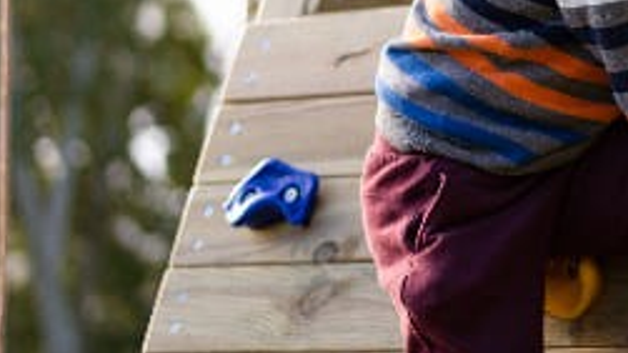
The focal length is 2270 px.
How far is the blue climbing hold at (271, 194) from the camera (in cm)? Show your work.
Opposite edges: (225, 200), (318, 200)
Physical size ≈ 14.6 cm
Size in pixels = 318 - 225 = 93 px
Depth = focal length * physical size / size in pixels = 2270 * 14.6 / 93 = 356.4 cm
